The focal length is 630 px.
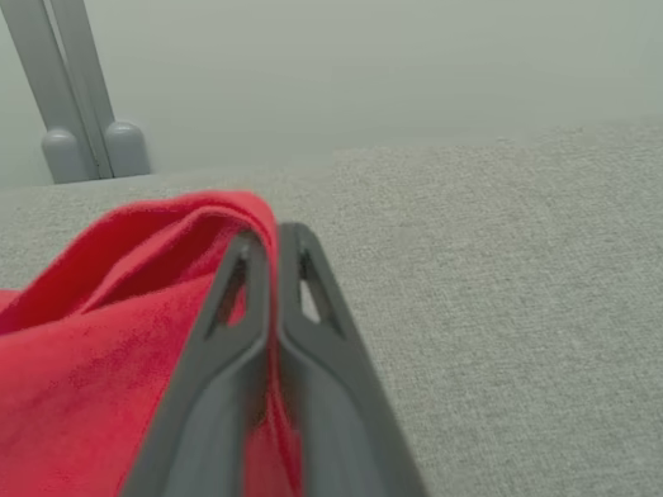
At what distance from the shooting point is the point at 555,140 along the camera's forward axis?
40.3cm

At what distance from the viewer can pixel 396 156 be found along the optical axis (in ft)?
1.28

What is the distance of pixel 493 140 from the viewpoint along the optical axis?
0.41 m

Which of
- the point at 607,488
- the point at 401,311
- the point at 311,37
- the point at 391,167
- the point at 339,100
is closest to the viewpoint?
the point at 607,488

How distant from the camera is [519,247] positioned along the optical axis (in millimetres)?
317

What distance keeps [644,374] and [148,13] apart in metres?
0.49

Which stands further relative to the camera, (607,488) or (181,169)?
(181,169)

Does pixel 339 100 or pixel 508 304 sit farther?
pixel 339 100

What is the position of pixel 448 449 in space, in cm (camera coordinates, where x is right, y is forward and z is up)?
(4.1, 23.7, -7.1)

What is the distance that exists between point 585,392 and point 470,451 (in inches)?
2.16

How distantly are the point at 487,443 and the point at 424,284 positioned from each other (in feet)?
0.26

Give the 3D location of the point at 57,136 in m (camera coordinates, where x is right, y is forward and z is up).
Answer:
(-0.289, 0.623, 0.118)

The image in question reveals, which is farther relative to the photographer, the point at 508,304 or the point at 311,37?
the point at 311,37

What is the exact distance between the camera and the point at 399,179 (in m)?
0.37

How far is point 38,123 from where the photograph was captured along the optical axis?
612 mm

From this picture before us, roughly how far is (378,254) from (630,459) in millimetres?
130

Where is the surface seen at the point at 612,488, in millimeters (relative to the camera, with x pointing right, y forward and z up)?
(94, 231, -81)

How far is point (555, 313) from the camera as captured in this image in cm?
28.6

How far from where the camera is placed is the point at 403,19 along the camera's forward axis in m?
0.61

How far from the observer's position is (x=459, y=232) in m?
0.33

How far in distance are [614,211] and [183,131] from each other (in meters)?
0.45

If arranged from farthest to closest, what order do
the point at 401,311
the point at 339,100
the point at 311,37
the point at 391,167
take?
the point at 339,100 > the point at 311,37 > the point at 391,167 > the point at 401,311

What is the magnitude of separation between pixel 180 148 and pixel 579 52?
0.43 m
